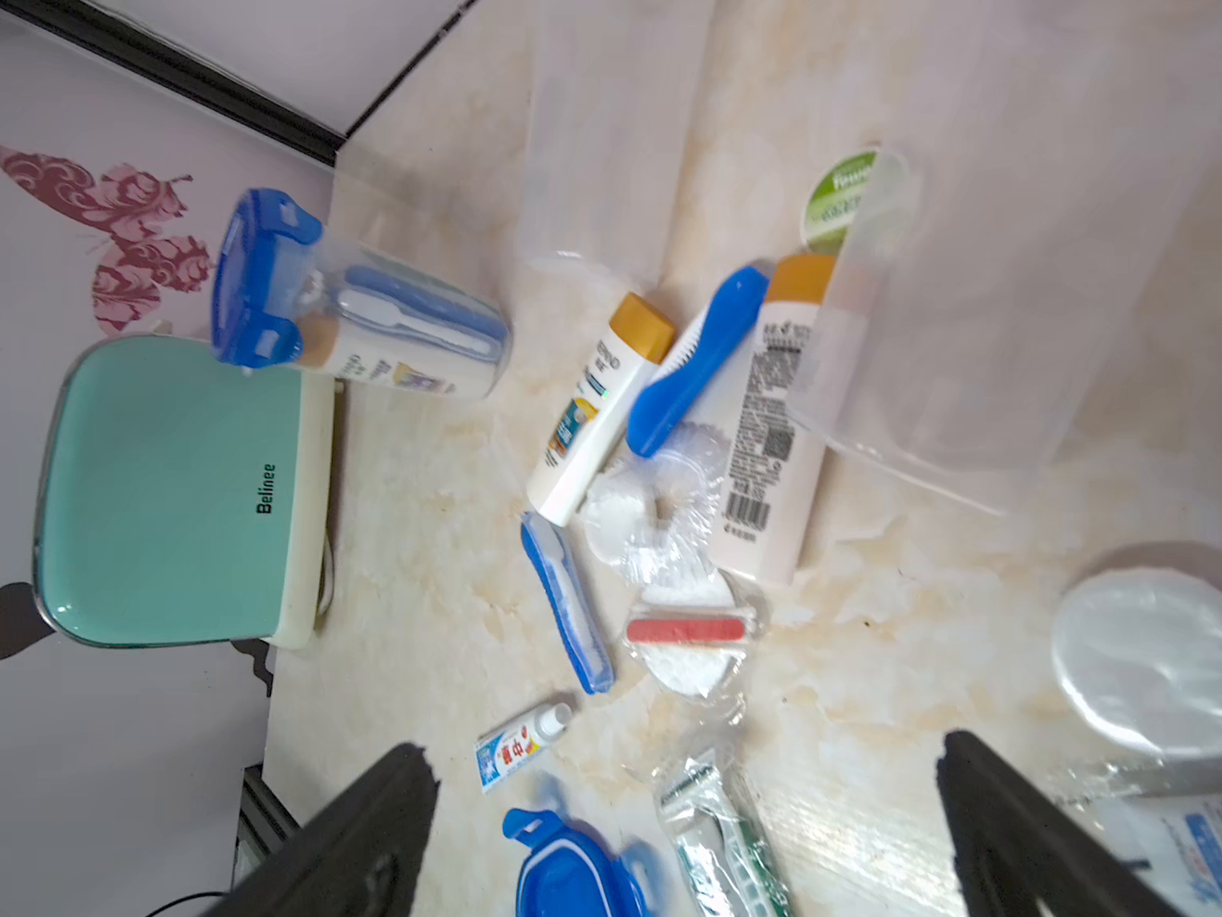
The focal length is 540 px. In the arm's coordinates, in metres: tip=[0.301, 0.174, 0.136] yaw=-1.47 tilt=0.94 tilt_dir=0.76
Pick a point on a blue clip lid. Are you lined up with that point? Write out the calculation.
Blue clip lid: at (267, 277)
Going straight down, the gripper lands at: (915, 687)
Gap right in the picture: about -0.239 m
Gap up in the picture: about 0.167 m
Picture right, in the arm's axes = (cos(yaw), sin(yaw)) = (cos(-1.47), sin(-1.47)) = (0.101, -0.995)
Picture up, in the arm's axes = (-sin(yaw), cos(yaw)) = (0.995, 0.101)
Move = gap right * picture right + gap up * picture up = -0.239 * (0.101, -0.995) + 0.167 * (0.995, 0.101) = (0.142, 0.255) m
New position = tip + move = (0.301, 0.174) + (0.142, 0.255) = (0.443, 0.429) m
Length of the move = sqrt(0.142^2 + 0.255^2) = 0.292 m
Lined up (within 0.02 m)? 0.292 >= 0.02, so no
